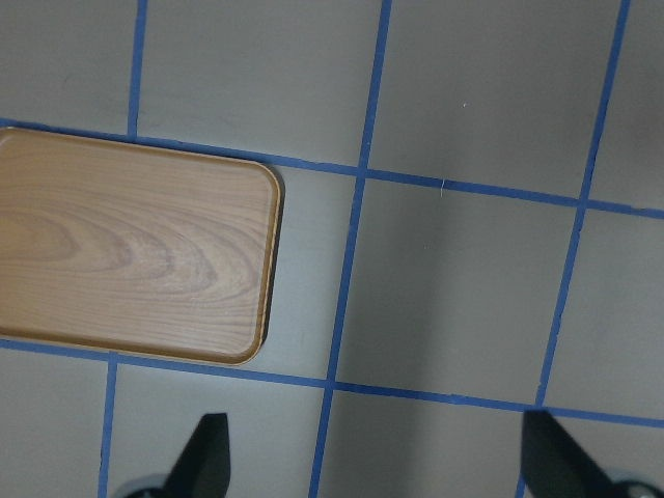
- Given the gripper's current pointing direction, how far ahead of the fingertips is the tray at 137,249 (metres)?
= 0.354
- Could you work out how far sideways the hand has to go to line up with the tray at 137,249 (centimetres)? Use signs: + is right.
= -22.2
